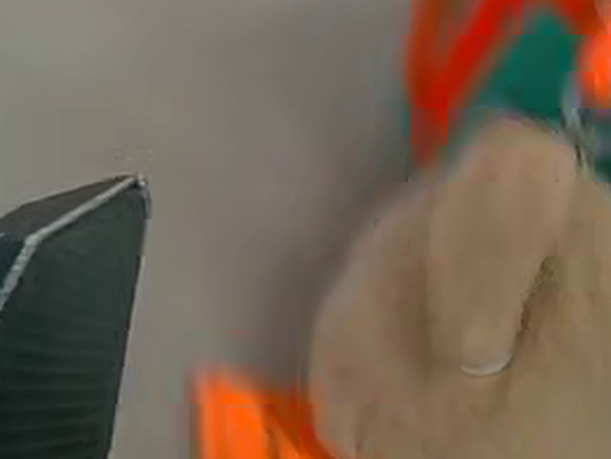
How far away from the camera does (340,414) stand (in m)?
0.181

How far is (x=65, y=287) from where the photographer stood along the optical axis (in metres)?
0.080

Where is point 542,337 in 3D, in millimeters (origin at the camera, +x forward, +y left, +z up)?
(164, -43, -20)

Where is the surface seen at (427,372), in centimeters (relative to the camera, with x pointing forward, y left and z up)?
(17.1, -2.3, -2.6)

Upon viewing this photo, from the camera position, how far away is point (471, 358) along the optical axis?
0.162 meters

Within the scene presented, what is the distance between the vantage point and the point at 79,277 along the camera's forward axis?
0.084 m

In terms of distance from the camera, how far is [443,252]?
0.165 meters

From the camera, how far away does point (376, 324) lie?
177 mm

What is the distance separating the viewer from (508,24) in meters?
0.204

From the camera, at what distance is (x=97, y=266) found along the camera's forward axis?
0.089m

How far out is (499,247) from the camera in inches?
6.34

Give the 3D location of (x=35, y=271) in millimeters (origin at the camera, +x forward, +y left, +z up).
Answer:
(75, 21, -3)
